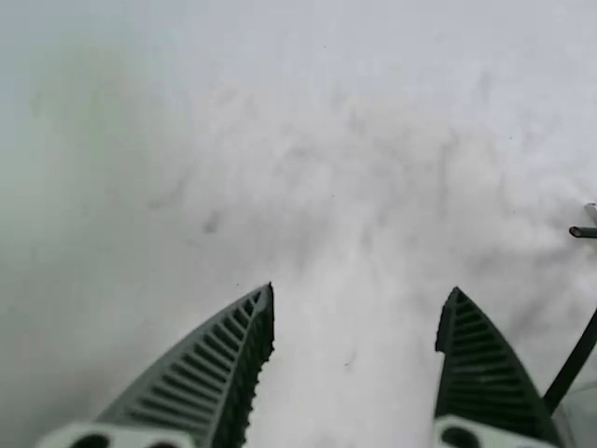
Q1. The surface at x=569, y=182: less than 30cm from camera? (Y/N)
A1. Y.

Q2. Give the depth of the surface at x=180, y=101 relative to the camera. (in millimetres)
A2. The camera is 179mm from the surface at x=180, y=101.

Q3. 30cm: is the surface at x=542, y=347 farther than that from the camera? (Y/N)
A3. N.

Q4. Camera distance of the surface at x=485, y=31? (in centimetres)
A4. Its depth is about 17.8cm.

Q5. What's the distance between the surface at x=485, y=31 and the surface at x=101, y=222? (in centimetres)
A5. About 17.7cm.

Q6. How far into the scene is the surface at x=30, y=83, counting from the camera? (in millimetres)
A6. The surface at x=30, y=83 sits about 182mm away.

